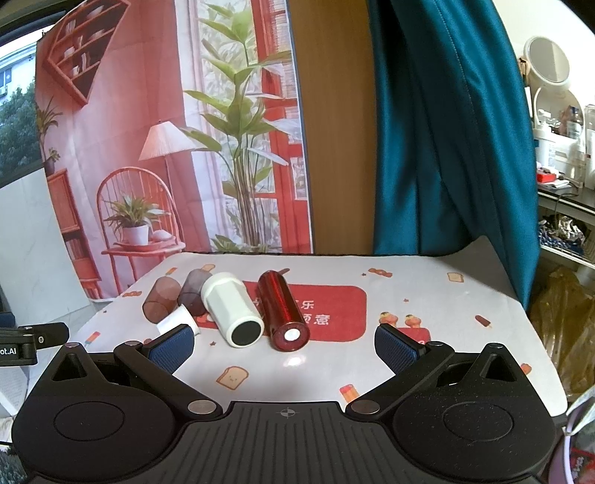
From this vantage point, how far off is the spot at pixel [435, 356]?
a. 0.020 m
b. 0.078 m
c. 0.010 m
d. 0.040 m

b.

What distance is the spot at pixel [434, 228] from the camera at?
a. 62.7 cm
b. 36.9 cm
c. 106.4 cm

a.

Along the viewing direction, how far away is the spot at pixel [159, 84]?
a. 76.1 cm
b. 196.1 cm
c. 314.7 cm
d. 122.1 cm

a.

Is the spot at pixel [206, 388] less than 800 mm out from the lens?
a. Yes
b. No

a.

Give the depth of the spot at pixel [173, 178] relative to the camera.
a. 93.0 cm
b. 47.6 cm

a.

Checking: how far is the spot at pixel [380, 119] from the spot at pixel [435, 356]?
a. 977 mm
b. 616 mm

b.

